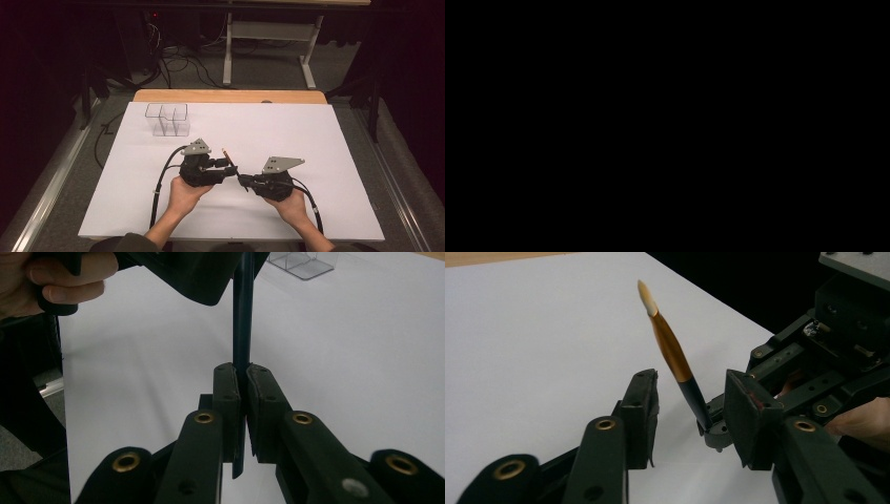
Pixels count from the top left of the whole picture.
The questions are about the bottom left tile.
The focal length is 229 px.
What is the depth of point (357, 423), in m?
0.173
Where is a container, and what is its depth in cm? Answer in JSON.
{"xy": [301, 263], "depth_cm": 33.1}
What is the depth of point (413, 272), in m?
0.300
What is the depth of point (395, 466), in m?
0.053
